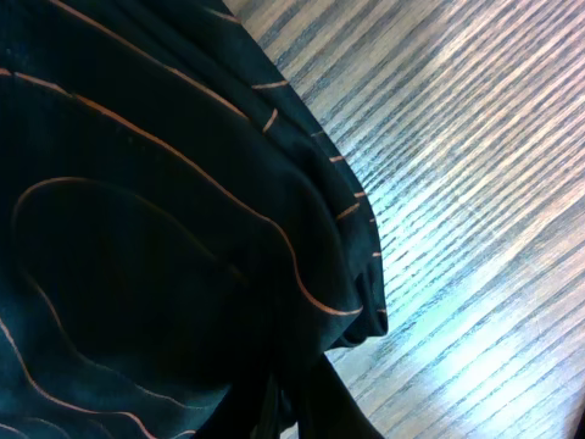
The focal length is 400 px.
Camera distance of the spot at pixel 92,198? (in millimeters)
77 mm
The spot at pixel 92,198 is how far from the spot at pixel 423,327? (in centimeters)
9.0 cm
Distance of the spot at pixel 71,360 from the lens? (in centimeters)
9.1 cm
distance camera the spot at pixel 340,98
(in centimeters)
7.7 cm
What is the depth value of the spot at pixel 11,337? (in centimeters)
8.6 cm
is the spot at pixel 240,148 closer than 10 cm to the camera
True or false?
True
